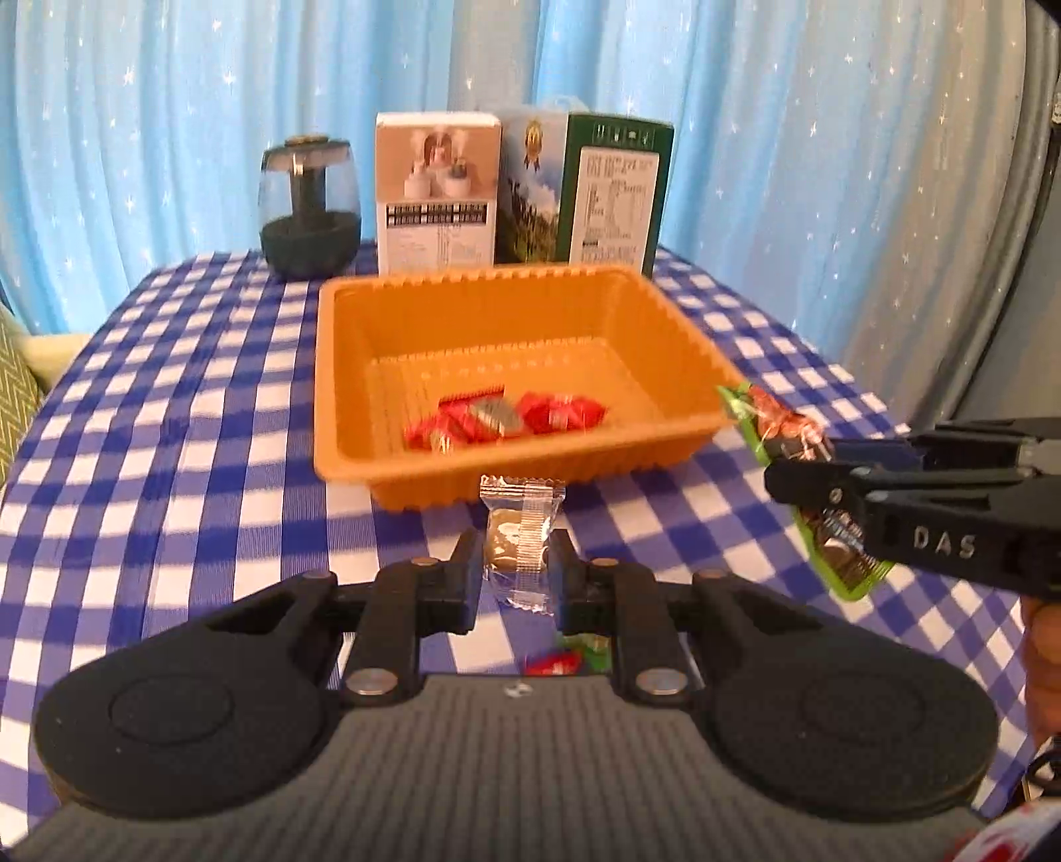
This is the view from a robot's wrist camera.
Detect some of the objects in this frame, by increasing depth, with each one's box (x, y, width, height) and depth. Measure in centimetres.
red wrapped candy: [747, 385, 86, 75], 19.5 cm
red wrapped candy: [524, 650, 58, 26], 20.6 cm
blue checkered tablecloth: [0, 251, 1030, 592], 28.0 cm
red wrapped candy: [439, 388, 88, 54], 31.0 cm
red wrapped candy: [405, 413, 64, 40], 31.1 cm
red wrapped candy: [516, 393, 90, 41], 33.2 cm
orange plastic basket: [314, 266, 427, 244], 39.7 cm
green cardboard box: [492, 107, 182, 169], 44.5 cm
dark green humidifier: [259, 135, 102, 145], 51.9 cm

